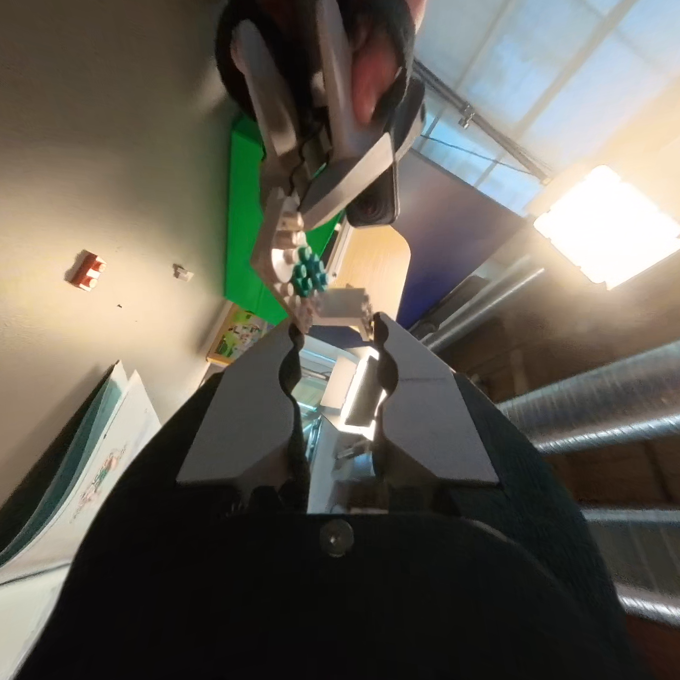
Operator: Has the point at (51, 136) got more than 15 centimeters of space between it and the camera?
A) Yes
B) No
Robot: B
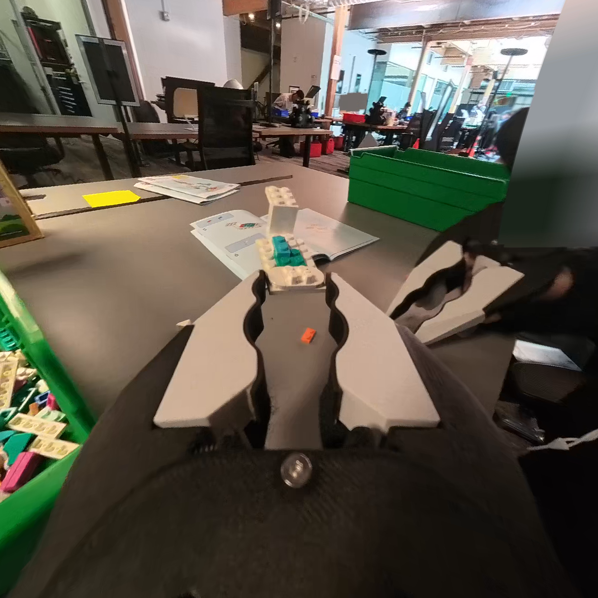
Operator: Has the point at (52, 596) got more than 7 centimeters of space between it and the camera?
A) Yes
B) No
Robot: B
